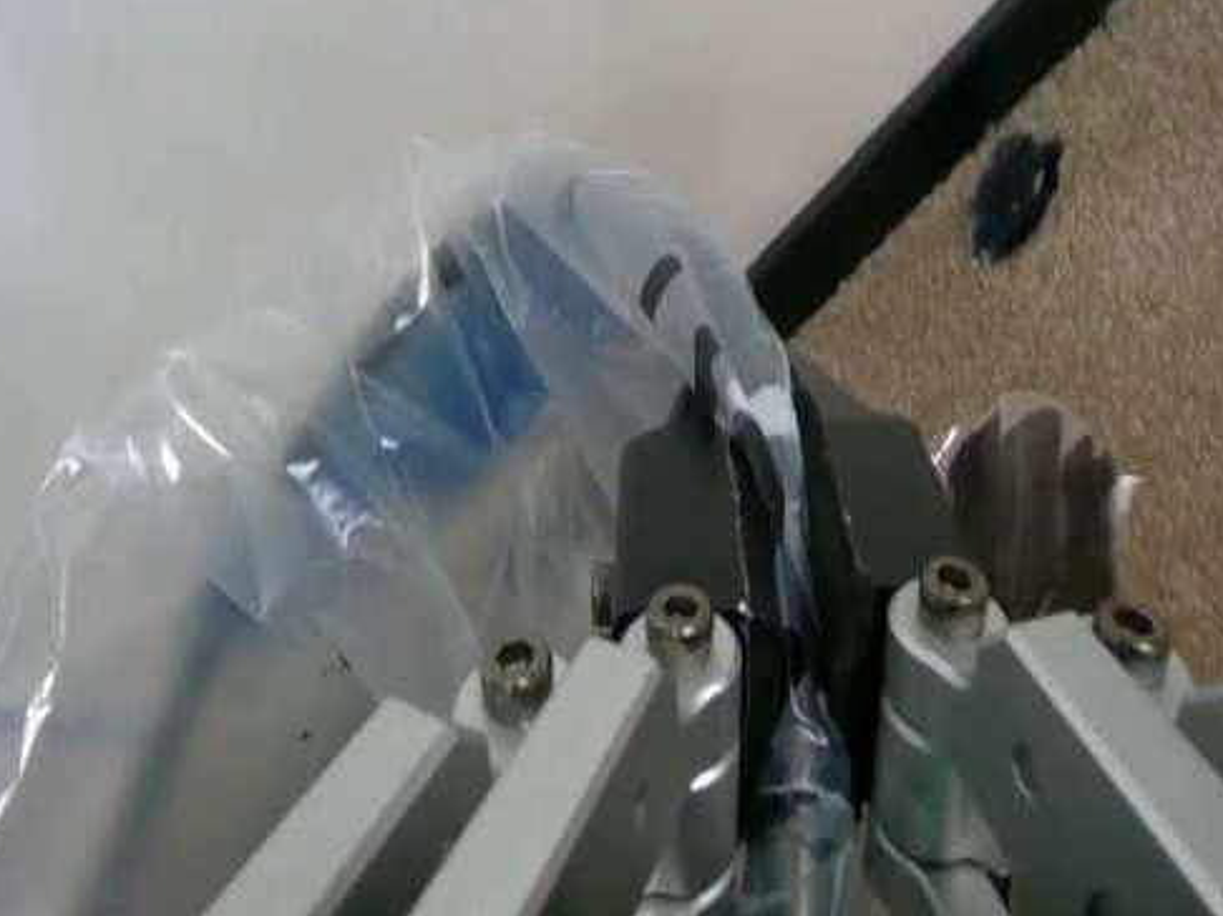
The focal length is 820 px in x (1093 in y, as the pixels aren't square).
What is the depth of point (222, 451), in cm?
17.5
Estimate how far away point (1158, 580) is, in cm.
33.9
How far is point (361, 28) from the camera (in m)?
0.378
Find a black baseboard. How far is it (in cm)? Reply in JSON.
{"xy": [788, 270], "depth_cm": 48.7}
